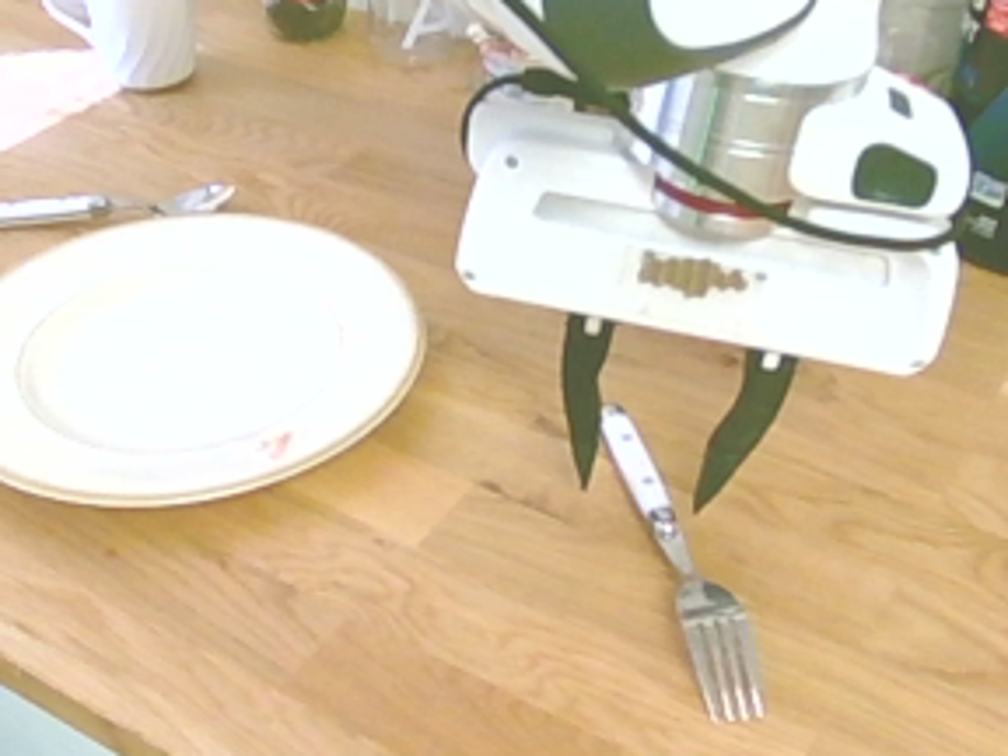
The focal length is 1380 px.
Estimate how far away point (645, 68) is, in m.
0.411
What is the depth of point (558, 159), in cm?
53.1
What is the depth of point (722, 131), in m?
0.485
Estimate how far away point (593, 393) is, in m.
0.598
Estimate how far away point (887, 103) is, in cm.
51.0
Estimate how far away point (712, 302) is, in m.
0.553
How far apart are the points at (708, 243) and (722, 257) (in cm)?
0.8
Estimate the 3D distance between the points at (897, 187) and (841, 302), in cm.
6.0
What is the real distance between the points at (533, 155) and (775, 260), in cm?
10.3
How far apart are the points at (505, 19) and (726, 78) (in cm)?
9.6
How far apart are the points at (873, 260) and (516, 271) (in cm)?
14.0
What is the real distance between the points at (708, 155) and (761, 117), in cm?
2.3
